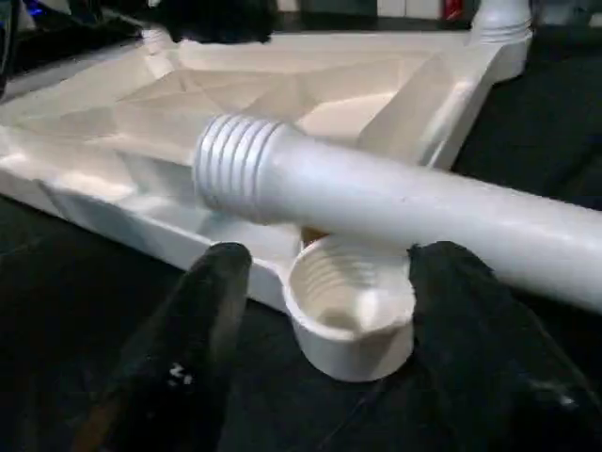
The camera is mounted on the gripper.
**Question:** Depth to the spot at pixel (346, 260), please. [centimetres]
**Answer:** ~20.4 cm

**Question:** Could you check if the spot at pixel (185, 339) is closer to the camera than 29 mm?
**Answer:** nope

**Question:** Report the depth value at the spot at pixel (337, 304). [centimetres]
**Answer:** ~20.6 cm

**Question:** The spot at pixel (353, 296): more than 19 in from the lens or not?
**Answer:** nope

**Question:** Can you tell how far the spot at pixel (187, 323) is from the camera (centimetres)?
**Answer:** ~7.2 cm

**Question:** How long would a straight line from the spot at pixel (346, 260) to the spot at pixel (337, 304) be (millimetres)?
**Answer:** ~25 mm

